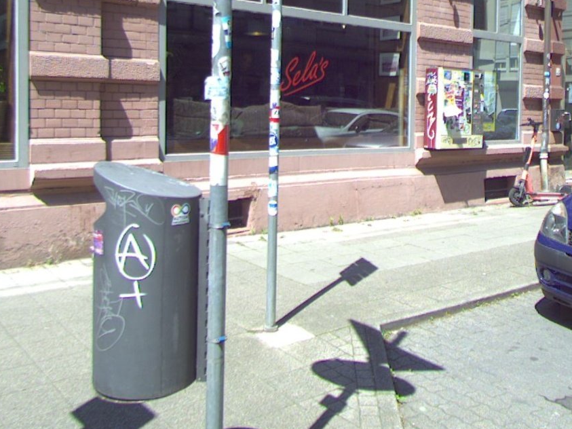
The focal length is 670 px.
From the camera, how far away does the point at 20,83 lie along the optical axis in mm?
5599

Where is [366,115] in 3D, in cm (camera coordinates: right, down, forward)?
(99, -117, 816)

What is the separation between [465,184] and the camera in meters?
9.14

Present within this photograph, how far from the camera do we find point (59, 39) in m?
5.74

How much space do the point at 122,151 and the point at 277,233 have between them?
184cm

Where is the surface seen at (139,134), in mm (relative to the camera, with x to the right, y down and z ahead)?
(-1362, -733, 6396)

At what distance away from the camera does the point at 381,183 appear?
8.17 metres

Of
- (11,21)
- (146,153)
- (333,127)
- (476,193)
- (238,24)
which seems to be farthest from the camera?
(238,24)

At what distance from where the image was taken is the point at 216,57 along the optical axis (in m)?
12.6

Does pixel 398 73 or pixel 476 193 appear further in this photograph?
pixel 476 193

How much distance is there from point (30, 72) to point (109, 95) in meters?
0.76

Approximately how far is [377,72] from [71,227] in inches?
177

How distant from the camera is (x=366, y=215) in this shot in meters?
8.06

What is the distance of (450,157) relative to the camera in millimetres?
8967

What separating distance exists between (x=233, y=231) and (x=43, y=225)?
1942 mm

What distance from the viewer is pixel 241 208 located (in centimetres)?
707

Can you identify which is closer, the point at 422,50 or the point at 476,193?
the point at 422,50

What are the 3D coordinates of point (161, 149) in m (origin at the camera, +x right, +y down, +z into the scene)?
(-1.19, -0.61, 6.66)

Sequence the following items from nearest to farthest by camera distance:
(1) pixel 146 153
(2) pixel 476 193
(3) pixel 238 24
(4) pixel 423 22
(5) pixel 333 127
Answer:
(1) pixel 146 153
(5) pixel 333 127
(4) pixel 423 22
(2) pixel 476 193
(3) pixel 238 24

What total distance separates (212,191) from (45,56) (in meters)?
2.01

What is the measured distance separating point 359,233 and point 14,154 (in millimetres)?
3457

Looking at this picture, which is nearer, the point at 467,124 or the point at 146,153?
the point at 146,153

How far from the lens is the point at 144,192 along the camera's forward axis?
641cm
